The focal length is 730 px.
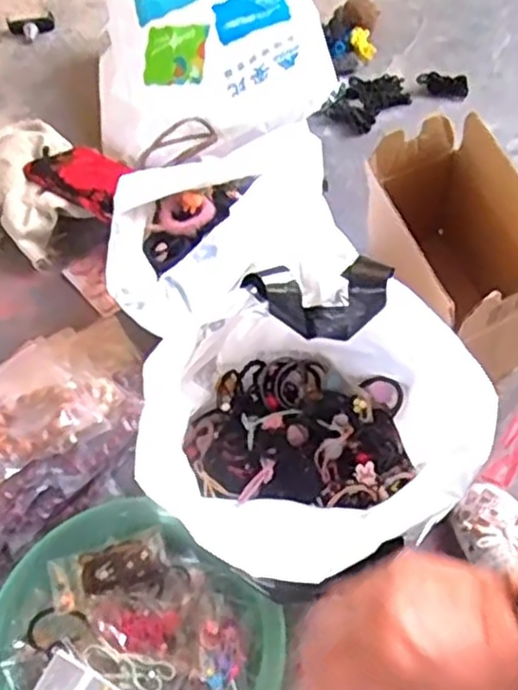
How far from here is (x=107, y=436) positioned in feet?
2.232

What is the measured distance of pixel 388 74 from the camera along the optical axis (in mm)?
1000

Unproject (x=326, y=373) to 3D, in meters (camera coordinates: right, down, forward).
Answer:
(0.068, 0.029, 0.728)

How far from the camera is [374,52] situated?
3.395ft

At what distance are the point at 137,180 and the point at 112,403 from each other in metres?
0.230

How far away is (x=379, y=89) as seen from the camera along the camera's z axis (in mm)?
985

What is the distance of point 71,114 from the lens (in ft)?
3.379

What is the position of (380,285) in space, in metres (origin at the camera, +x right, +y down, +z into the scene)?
(0.092, -0.045, 0.546)

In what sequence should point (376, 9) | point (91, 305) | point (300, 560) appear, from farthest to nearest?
1. point (376, 9)
2. point (91, 305)
3. point (300, 560)

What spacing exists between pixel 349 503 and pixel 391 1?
2.693 feet

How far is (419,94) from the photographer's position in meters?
0.976

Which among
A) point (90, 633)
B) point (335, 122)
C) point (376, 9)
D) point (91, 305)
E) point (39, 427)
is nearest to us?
point (90, 633)

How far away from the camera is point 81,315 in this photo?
0.840 meters

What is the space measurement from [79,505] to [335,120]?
0.594 m

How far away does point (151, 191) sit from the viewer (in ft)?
2.475

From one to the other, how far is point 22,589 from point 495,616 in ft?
1.354

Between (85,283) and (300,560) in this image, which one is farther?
(85,283)

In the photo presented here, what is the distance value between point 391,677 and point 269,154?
57.9cm

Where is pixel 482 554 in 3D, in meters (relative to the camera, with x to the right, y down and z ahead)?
(0.244, 0.230, 0.783)

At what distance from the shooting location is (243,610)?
1.946 feet

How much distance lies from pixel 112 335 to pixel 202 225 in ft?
0.507

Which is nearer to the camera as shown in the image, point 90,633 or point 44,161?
point 90,633

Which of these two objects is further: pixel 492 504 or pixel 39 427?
pixel 492 504
